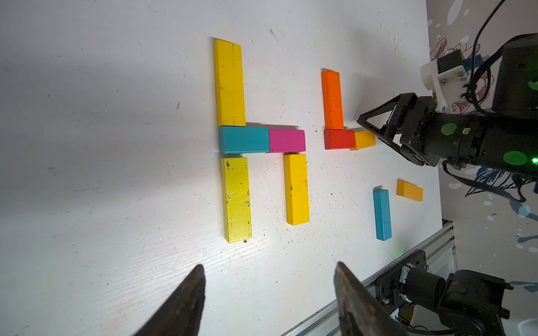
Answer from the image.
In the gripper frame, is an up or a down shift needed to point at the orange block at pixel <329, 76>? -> Up.
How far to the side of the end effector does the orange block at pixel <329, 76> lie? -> 3.9 in to the right.
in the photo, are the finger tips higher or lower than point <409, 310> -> Higher.
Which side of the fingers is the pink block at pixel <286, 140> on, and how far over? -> 1.0 in to the right.
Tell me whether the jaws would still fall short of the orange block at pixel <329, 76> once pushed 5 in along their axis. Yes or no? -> Yes.
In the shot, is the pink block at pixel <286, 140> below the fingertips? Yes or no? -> No.
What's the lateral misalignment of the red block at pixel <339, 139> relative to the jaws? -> 4.5 in to the right.
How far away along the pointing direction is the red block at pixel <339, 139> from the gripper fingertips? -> Roughly 8.9 in.
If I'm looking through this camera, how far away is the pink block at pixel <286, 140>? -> Roughly 9.8 in.
